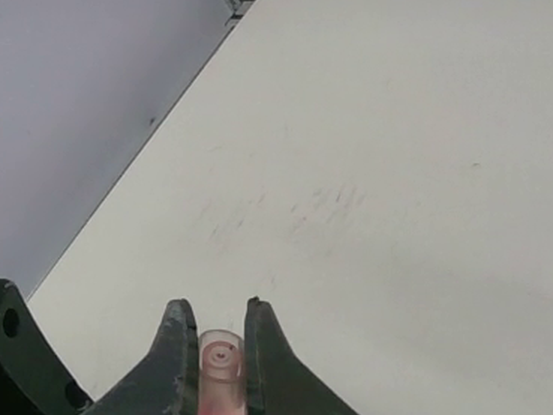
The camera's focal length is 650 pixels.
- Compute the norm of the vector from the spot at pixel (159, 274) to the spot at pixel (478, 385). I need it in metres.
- They're about 0.279 metres apart.
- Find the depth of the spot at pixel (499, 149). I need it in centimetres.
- Close to 44.7 centimetres.
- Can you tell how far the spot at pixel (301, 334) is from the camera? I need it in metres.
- About 0.431 metres.
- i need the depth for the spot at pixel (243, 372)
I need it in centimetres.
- Depth: 10.3 centimetres.
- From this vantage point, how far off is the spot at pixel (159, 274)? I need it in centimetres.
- I'd estimate 53.7 centimetres.
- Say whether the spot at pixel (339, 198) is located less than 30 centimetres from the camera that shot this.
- no
